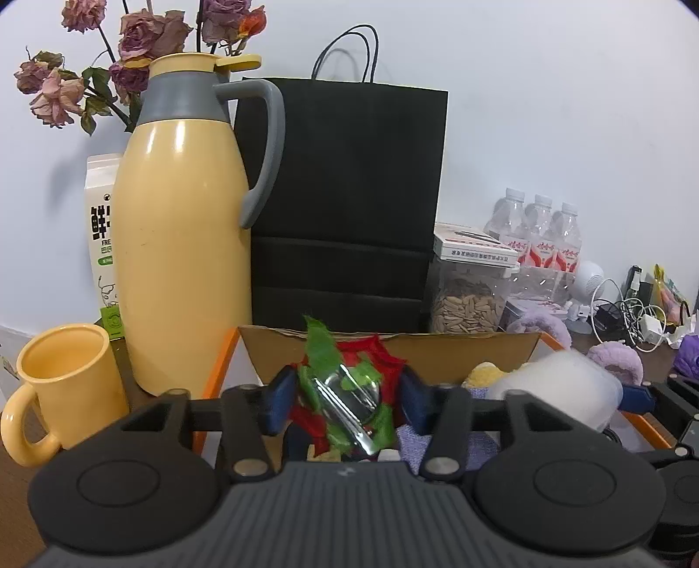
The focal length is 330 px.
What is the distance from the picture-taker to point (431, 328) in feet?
1.408

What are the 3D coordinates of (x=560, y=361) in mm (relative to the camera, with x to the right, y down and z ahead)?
(132, 43, 168)

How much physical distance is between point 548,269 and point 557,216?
0.102 m

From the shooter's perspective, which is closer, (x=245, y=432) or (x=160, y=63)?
(x=245, y=432)

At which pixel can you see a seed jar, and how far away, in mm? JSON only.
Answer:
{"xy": [471, 296], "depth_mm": 403}

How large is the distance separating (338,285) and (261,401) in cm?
30.9

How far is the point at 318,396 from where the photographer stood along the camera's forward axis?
0.426ft

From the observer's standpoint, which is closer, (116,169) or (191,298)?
(191,298)

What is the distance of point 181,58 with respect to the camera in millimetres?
190

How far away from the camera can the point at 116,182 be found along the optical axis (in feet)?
0.708

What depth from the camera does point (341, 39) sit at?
386 mm

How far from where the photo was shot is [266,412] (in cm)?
9.5

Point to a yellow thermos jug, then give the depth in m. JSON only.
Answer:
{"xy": [183, 244], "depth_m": 0.229}

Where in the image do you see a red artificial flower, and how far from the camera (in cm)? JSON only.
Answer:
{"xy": [349, 393], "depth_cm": 13.1}

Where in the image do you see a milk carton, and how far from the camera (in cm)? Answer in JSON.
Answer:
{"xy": [102, 227], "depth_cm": 29.6}

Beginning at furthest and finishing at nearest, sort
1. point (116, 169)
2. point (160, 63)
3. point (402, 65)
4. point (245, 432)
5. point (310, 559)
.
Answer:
1. point (402, 65)
2. point (116, 169)
3. point (160, 63)
4. point (245, 432)
5. point (310, 559)

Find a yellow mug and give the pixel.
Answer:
(66, 384)

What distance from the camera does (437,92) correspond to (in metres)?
0.316

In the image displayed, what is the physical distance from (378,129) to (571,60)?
0.465 m

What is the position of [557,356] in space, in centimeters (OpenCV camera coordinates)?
(13.4, 4.1, 17.5)

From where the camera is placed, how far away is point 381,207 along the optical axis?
0.373 meters

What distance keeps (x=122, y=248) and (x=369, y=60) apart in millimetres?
423

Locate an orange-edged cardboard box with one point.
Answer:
[392, 349]
